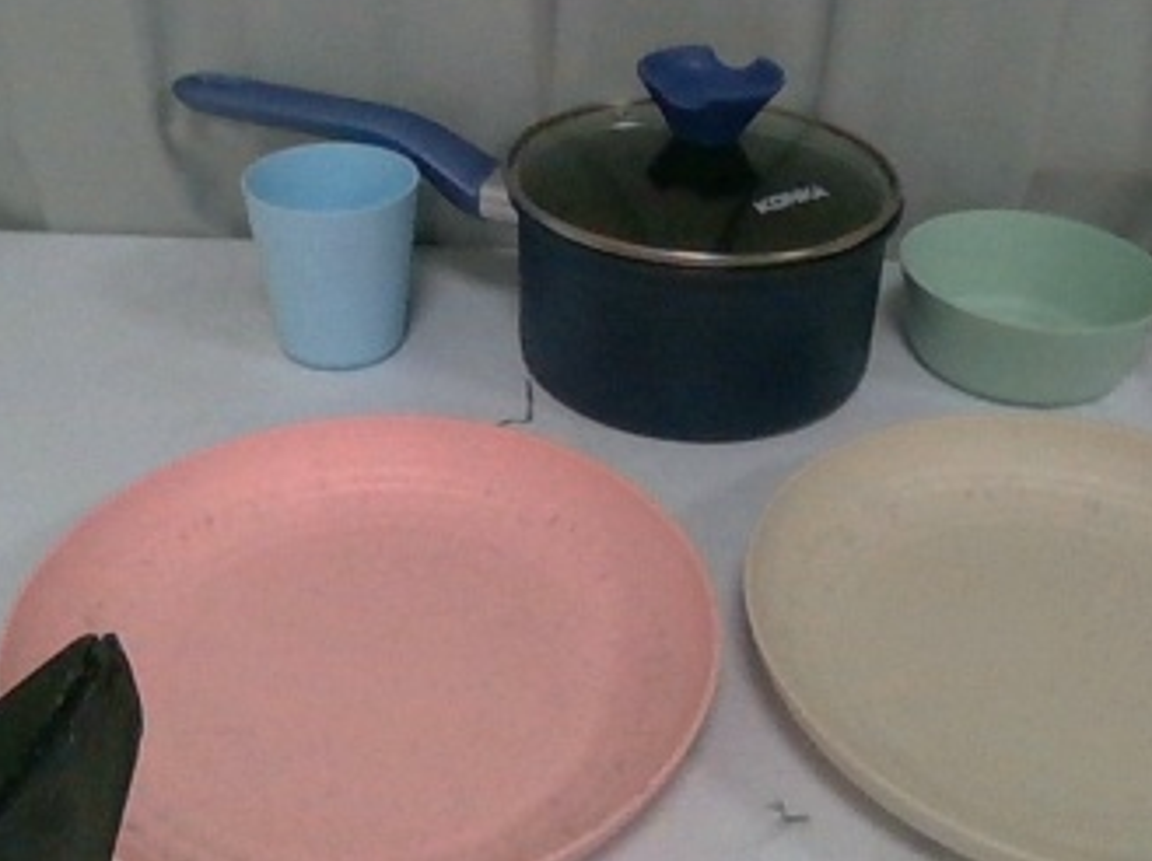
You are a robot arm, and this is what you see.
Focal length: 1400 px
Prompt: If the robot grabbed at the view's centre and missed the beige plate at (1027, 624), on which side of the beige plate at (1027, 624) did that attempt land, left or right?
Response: left

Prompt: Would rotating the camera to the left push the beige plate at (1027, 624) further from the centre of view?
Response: yes

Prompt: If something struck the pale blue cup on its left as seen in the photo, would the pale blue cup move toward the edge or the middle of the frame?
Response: the middle

